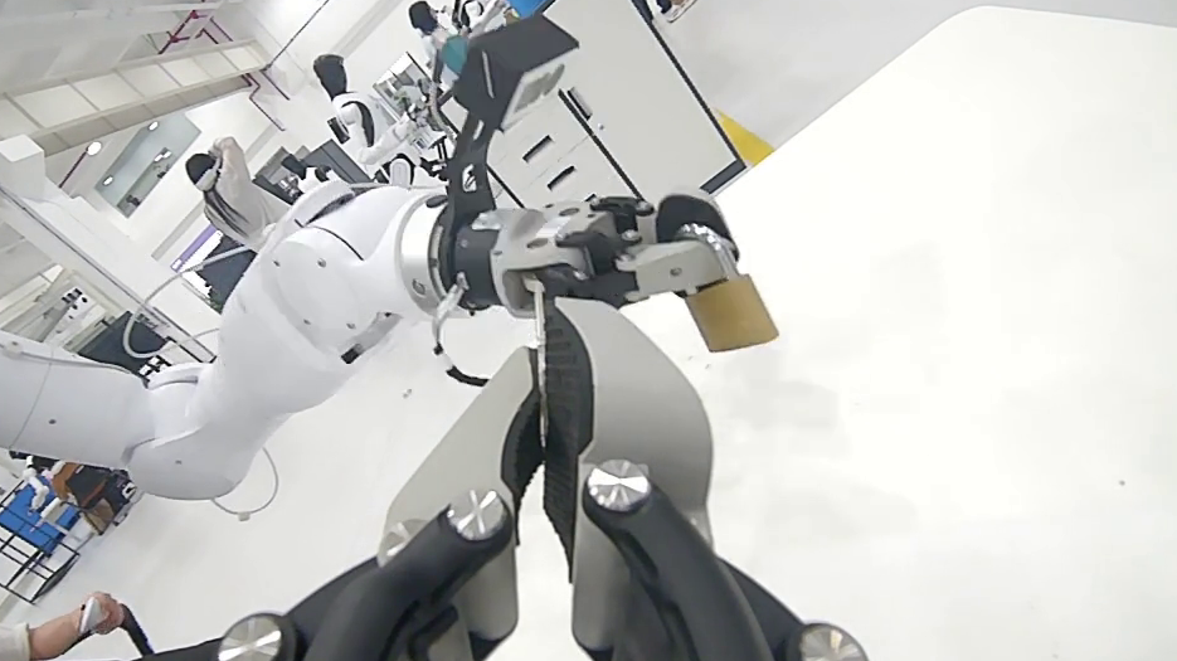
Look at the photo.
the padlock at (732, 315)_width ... 0.033 m.
